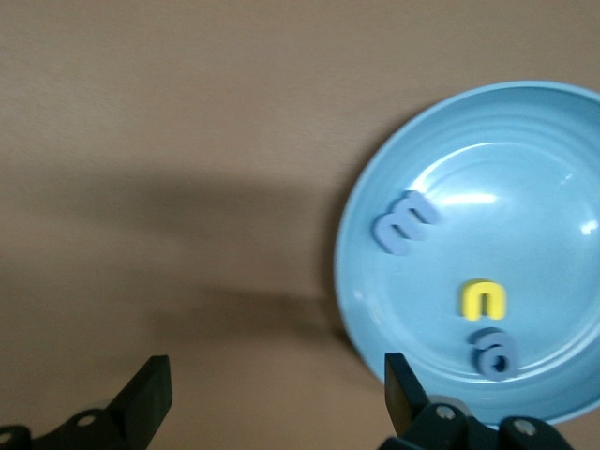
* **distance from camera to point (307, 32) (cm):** 21
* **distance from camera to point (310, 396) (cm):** 24
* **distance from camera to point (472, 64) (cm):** 21
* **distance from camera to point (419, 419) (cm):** 10
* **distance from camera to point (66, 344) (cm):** 23
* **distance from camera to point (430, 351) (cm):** 23
